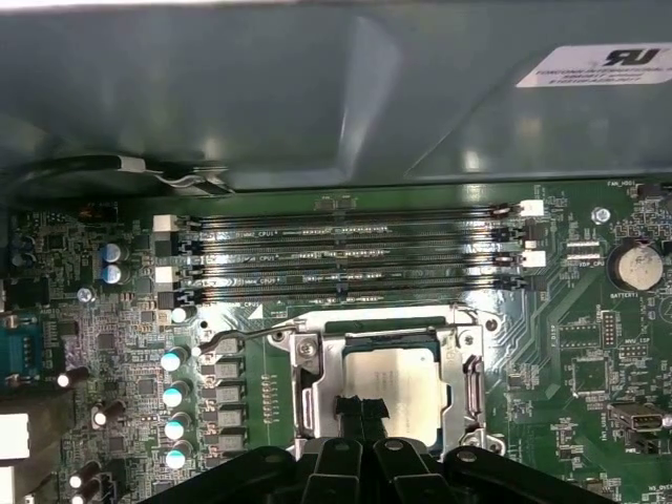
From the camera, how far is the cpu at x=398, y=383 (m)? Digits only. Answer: 0.18
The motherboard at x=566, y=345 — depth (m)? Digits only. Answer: 0.19
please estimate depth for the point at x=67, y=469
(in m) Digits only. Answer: 0.18
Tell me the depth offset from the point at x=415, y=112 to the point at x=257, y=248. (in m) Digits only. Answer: 0.09
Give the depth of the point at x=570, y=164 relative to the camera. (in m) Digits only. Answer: 0.16
